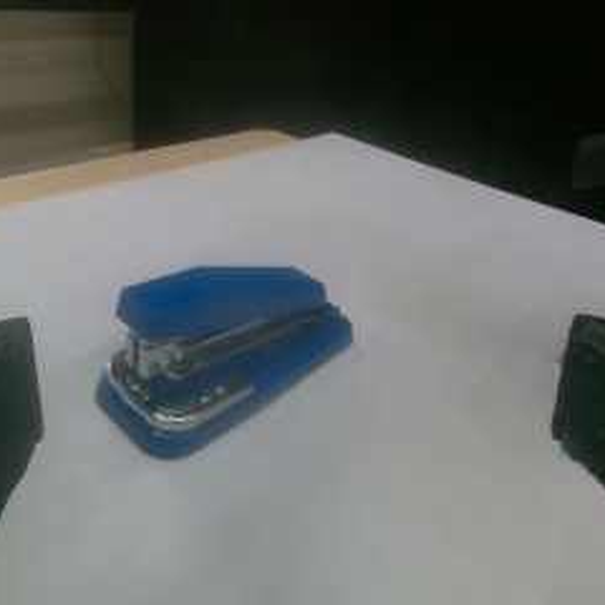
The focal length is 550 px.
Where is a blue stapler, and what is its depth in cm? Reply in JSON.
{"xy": [238, 328], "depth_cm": 24.8}
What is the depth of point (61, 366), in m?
0.257
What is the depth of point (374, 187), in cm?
50.7
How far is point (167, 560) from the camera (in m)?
0.183
